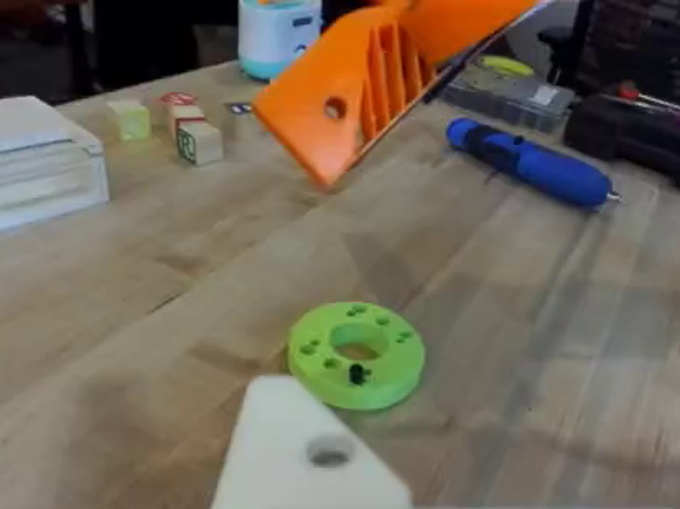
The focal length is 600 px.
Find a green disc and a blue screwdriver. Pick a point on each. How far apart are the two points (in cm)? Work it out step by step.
Green disc: pixel (354, 346), depth ≈ 40.7 cm
Blue screwdriver: pixel (552, 172), depth ≈ 65.2 cm
Gap across the image ≈ 25.8 cm
Depth gap = 65.2 − 40.7 = 24.5 cm
Distance = √(gap across the image² + depth gap²) = √(25.8² + 24.5²) = 35.6 cm
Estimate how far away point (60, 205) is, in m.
0.471
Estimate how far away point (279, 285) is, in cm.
45.2
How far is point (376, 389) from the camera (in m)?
0.360
